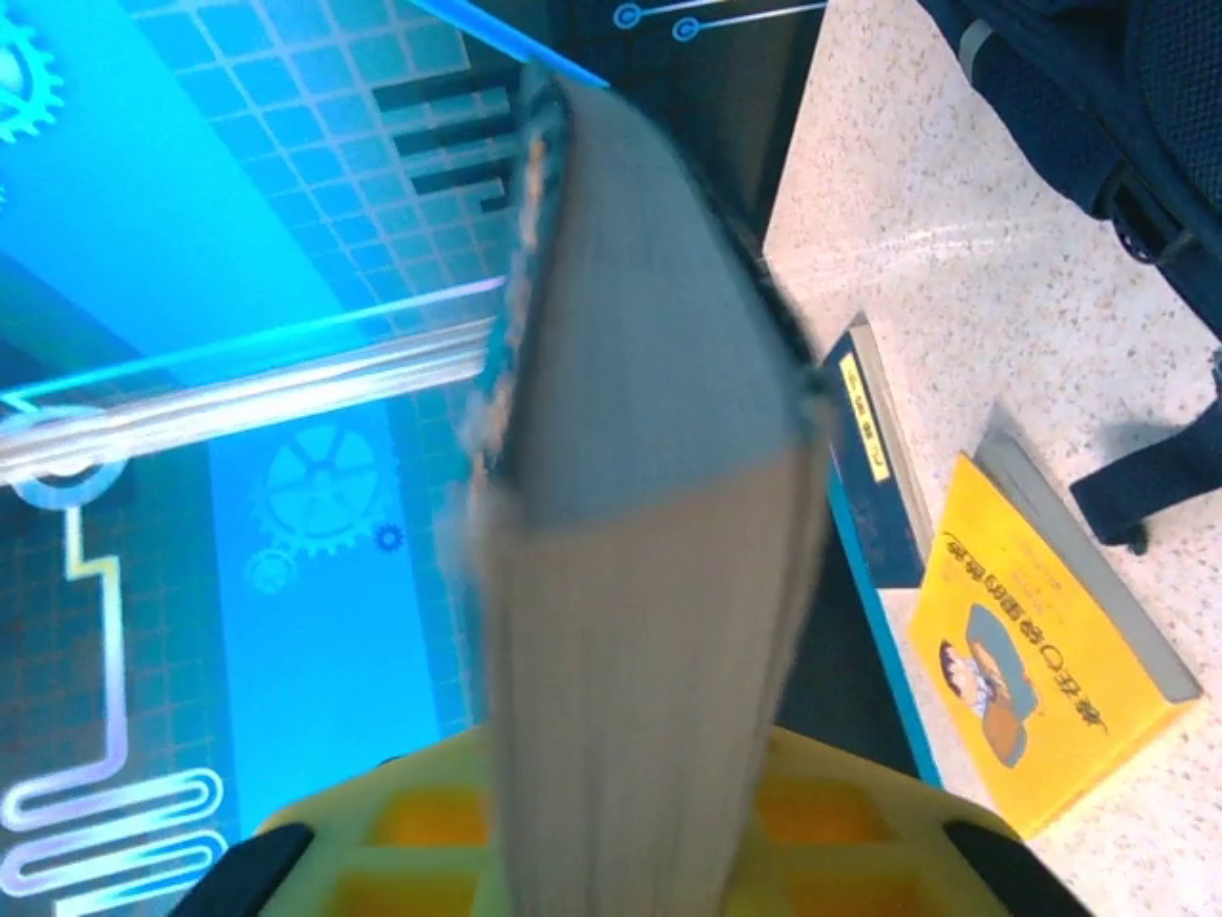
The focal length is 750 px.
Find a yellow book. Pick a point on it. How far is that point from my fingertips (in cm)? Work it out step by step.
Where the fingertips would meet: pixel (624, 743), depth: about 9.3 cm
Yellow book: pixel (1054, 679), depth: about 36.3 cm
Forward = object depth - fingertip depth = 36.3 - 9.3 = 27.0 cm
Right of the fingertips: about 21.5 cm
Down from the fingertips: about 7.0 cm
Distance = sqrt(forward^2 + right^2 + down^2) = sqrt(27.0^2 + 21.5^2 + 7.0^2) = 35.2 cm
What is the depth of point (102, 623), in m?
0.725
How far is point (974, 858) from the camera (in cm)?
5.8
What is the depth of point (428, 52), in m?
0.466
